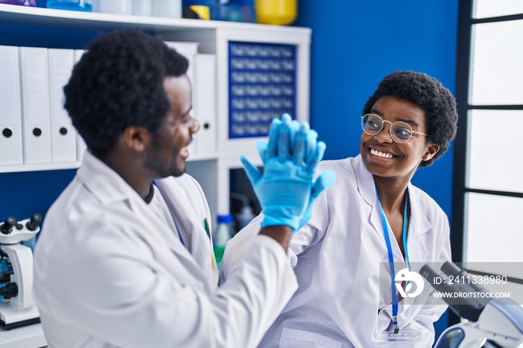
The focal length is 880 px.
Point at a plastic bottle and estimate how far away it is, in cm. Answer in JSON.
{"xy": [222, 236], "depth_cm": 267.9}
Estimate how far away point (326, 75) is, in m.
2.937
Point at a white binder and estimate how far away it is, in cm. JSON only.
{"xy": [35, 105], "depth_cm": 226.7}
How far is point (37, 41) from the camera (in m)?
2.538
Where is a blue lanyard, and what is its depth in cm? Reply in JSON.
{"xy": [391, 259], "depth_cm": 200.4}
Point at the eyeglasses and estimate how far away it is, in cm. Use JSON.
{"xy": [394, 129], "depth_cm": 203.2}
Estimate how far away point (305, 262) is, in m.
2.005
